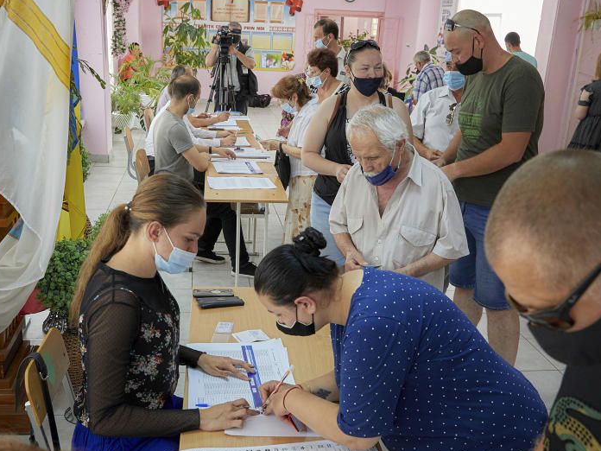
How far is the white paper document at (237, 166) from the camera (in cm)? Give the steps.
Edge pixels: (213, 166), (260, 168)
Physical size ≈ 36.4 cm
Apparent size = √((260 - 213)² + (168 - 166)²) = 47 px
Focal length ≈ 620 px
Distance from the camera = focal length × physical size / apparent size = 620 × 36.4 / 47 = 480.2 cm
